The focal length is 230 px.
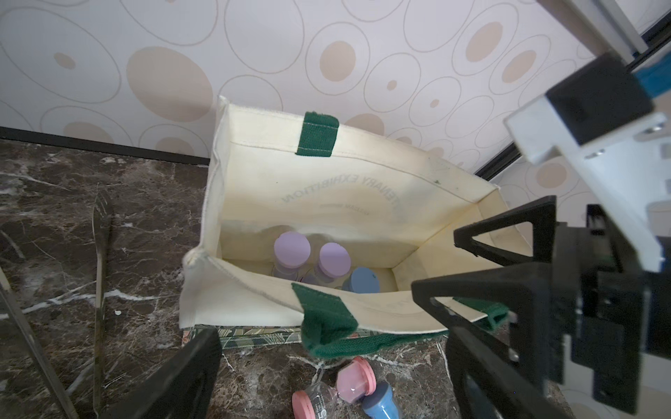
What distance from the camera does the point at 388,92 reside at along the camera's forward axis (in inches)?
16.96

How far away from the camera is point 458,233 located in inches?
8.95

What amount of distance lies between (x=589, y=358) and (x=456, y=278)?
0.060 metres

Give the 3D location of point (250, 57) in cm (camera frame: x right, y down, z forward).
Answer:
(-11.7, -20.3, 33.7)

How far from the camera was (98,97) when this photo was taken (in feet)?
1.079

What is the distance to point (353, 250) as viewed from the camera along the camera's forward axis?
15.16 inches

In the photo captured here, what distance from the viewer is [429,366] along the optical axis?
387 mm

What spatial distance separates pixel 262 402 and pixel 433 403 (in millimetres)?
258

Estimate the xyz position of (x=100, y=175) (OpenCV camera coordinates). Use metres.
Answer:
(-0.323, -0.043, 0.327)

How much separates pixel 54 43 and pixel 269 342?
423 millimetres

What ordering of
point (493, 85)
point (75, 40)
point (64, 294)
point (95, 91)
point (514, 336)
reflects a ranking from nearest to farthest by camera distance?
point (514, 336) → point (64, 294) → point (75, 40) → point (95, 91) → point (493, 85)

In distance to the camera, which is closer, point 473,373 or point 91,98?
point 473,373

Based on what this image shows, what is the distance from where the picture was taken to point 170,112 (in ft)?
1.209

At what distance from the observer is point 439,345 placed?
41.6 centimetres

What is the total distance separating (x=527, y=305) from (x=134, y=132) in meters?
0.512

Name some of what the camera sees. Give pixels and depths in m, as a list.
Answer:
- blue hourglass [365, 280]: 0.301 m

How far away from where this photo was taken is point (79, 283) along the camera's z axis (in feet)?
0.847

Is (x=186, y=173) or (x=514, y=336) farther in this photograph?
(x=186, y=173)
